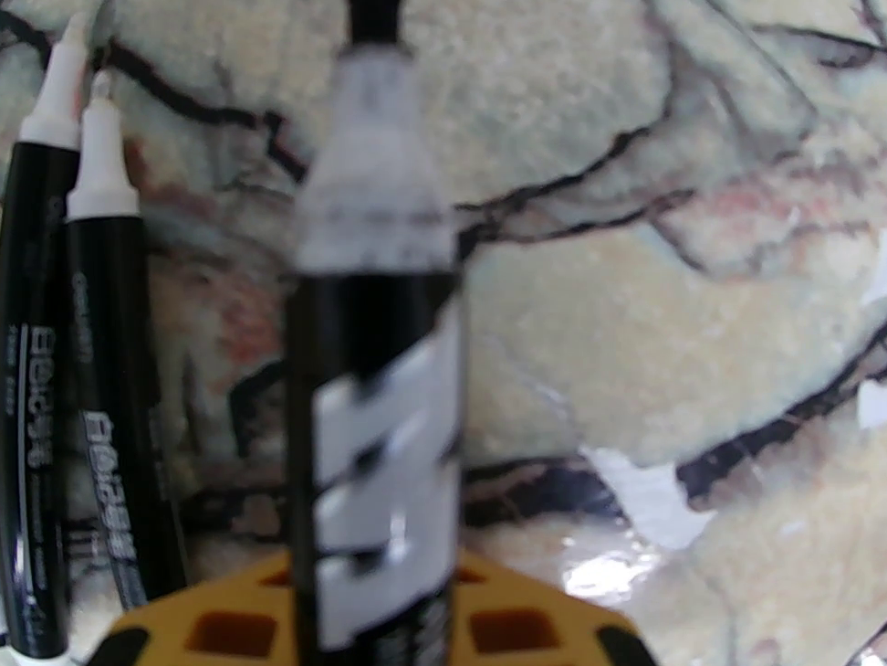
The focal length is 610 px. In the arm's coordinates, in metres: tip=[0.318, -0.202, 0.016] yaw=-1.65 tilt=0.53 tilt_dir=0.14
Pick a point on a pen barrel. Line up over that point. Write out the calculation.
Pen barrel: pixel (120, 395)
Where the gripper would land: (347, 529)
Gap right in the image ≈ -0.035 m
Gap up in the image ≈ 0.024 m
Image right, in the arm's axes = (cos(yaw), sin(yaw)) = (cos(-1.65), sin(-1.65)) = (-0.079, -0.997)
Image up, in the arm's axes = (-sin(yaw), cos(yaw)) = (0.997, -0.079)
Move = gap right × image right + gap up × image up = -0.035 × (-0.079, -0.997) + 0.024 × (0.997, -0.079) = (0.027, 0.033) m
New position = tip + move = (0.318, -0.202) + (0.027, 0.033) = (0.345, -0.169) m
Length of the move = √(0.027² + 0.033²) = 0.043 m
Already lined up (within 0.02 m)? 0.043 ≥ 0.02, so no
